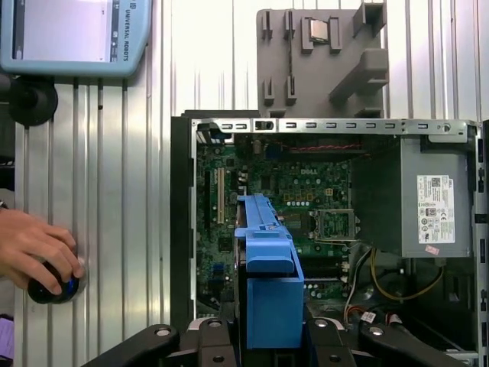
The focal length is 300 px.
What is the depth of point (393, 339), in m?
0.104
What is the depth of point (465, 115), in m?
0.514
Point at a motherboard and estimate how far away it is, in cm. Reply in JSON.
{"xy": [308, 194], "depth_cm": 47.6}
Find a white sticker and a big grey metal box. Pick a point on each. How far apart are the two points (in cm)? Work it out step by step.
White sticker: pixel (435, 189), depth: about 34.4 cm
Big grey metal box: pixel (409, 190), depth: about 34.4 cm
Difference across the image: about 3.0 cm
Depth difference = 34.4 - 34.4 = 0.0 cm
Straight-line distance = sqrt(difference across the image^2 + depth difference^2) = sqrt(3.0^2 + 0.0^2) = 3.0 cm
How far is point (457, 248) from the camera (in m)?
0.342
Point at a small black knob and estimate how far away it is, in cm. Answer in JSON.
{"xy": [38, 292], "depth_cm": 43.5}
